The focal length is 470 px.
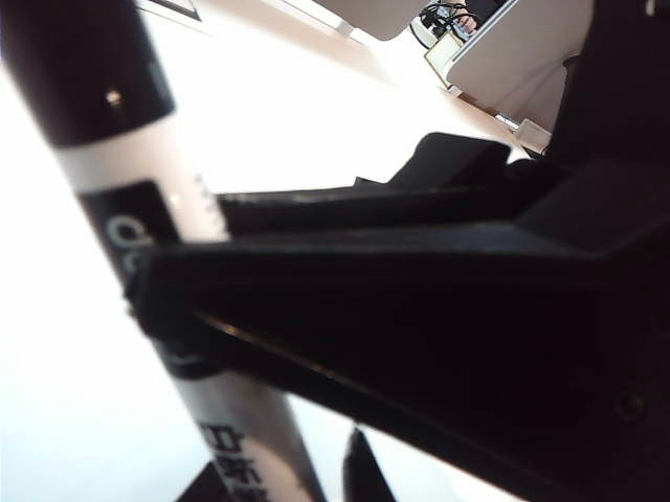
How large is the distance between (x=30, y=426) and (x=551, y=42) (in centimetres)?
98.8

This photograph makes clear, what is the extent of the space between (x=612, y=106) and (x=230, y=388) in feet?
0.372

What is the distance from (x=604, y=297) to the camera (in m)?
0.073

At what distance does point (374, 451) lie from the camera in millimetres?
251

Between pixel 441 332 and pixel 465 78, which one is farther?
pixel 465 78

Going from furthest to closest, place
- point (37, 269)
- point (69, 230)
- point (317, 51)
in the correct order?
point (317, 51)
point (69, 230)
point (37, 269)

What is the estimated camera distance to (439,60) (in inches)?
37.09

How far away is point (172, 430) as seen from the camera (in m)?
0.188

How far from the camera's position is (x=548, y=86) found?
100.8cm

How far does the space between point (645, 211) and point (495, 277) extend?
0.027 m

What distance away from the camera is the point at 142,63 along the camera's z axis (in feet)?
0.159

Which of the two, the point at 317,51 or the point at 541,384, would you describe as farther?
the point at 317,51

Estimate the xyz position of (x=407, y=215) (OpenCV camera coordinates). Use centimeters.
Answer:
(1.2, -0.7, 9.0)

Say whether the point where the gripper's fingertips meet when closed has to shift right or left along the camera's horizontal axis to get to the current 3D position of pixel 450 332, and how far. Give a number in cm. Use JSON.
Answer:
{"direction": "right", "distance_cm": 2.5}

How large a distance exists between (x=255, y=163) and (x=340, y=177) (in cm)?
10.2

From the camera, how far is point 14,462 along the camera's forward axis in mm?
148

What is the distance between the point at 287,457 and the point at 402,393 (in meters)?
0.022

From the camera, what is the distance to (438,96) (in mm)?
914

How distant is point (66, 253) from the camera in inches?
8.01

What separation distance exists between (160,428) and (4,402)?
0.053 m

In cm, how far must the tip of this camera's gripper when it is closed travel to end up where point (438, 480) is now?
20.8

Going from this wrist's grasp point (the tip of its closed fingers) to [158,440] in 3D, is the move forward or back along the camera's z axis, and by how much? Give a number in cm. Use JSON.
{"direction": "forward", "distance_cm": 8.7}

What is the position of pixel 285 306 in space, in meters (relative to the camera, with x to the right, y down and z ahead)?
(-0.007, 0.007, 0.060)

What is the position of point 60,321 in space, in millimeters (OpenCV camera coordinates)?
(-109, 27, 184)

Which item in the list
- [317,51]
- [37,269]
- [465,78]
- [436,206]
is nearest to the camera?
[436,206]

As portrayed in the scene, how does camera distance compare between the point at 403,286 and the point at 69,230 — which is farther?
the point at 69,230

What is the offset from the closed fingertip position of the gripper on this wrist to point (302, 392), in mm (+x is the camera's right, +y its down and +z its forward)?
(4, -19, -32)
